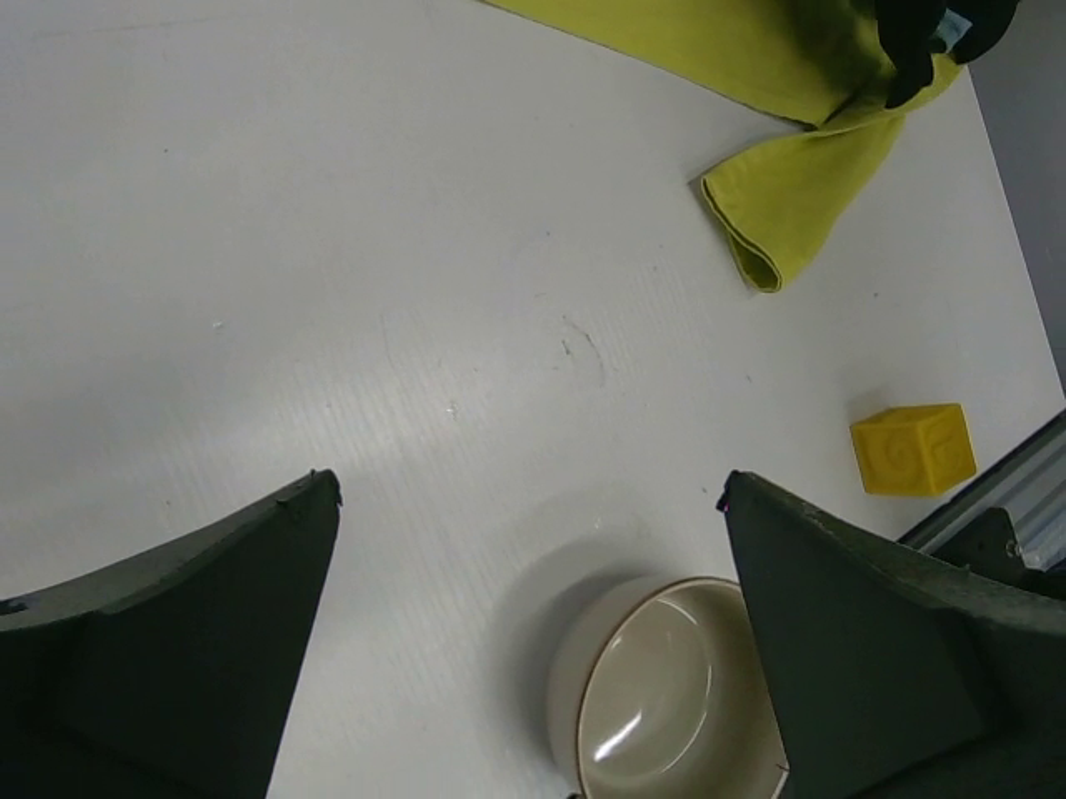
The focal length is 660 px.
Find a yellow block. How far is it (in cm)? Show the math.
Position in the image: (916, 450)
Edges: (903, 407), (925, 495)
Size in pixels = √((925 - 903)² + (495 - 407)²) = 91 px
Physical size ≈ 6.6 cm
Depth = focal length · physical size / size in pixels = 660 · 6.6 / 91 = 47.9 cm
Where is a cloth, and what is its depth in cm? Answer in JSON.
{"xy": [805, 62], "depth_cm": 48.1}
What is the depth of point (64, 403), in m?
0.27
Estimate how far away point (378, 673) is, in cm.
32.2
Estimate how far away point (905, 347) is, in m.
0.52
